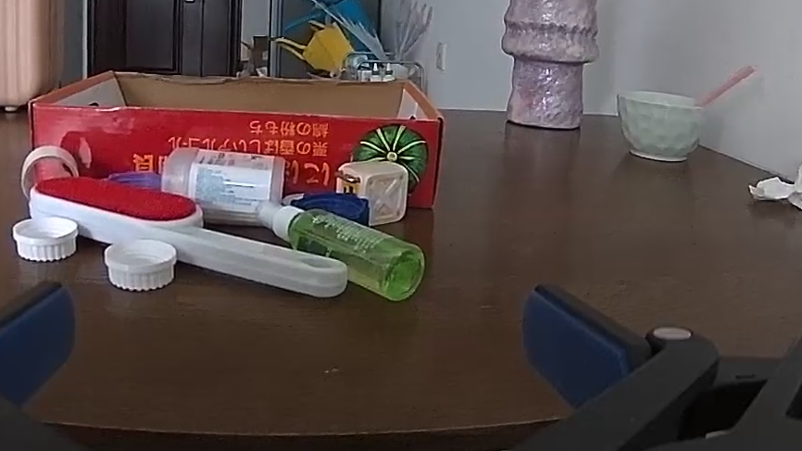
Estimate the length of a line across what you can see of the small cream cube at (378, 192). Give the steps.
Actual size: about 5.0 cm
Endpoints: (338, 192), (407, 192)
Apparent size = 407 - 338 = 69 px
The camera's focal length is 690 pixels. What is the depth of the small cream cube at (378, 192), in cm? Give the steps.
Distance from the camera = focal length * actual size / apparent size = 690 * 5.0 / 69 = 50.0 cm
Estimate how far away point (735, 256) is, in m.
0.419
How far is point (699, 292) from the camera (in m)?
0.362
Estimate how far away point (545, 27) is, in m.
0.859
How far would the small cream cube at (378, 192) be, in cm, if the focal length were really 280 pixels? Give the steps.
Distance from the camera = focal length * actual size / apparent size = 280 * 5.0 / 69 = 20.3 cm
